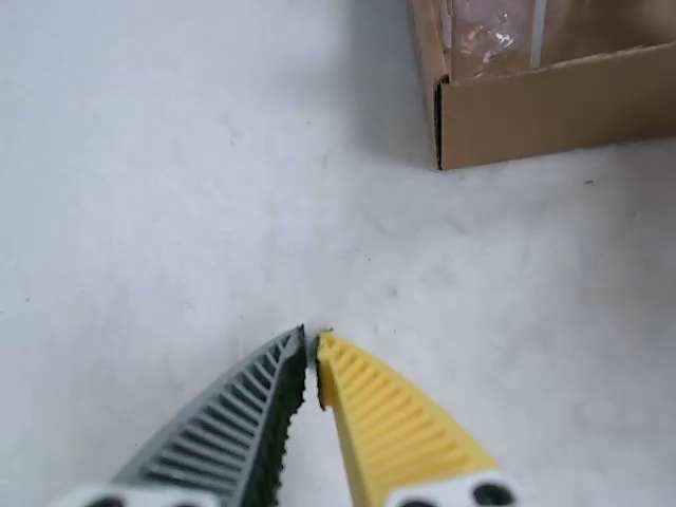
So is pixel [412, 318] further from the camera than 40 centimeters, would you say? no
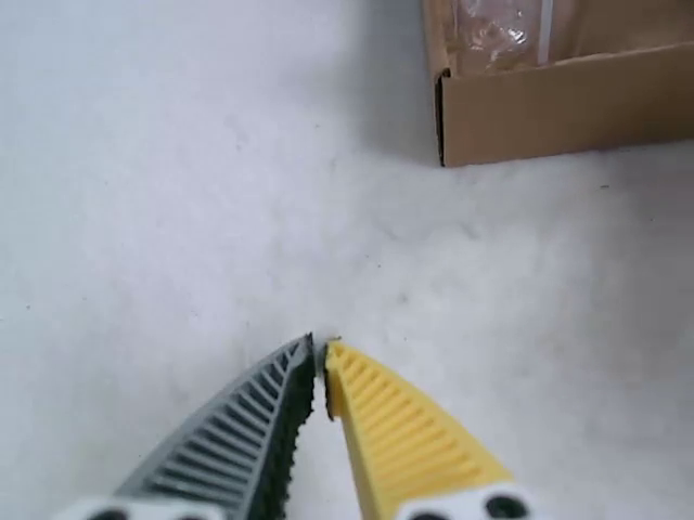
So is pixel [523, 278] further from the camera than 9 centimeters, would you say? yes
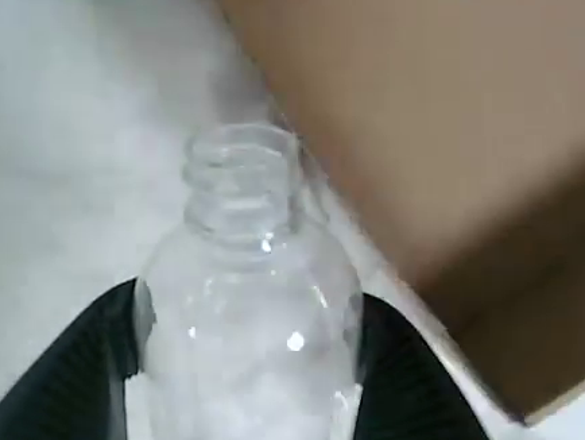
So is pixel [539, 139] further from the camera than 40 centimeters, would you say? no
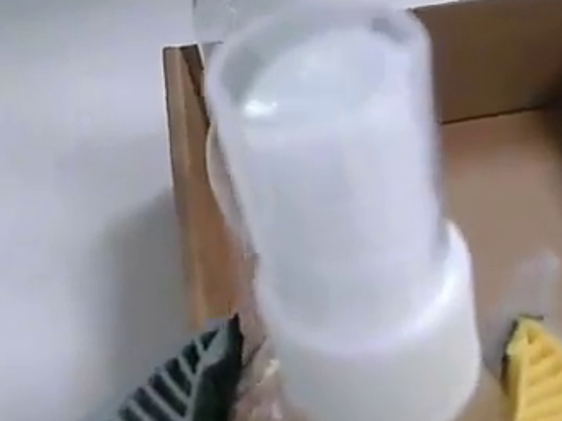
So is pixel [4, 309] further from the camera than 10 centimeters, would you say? yes
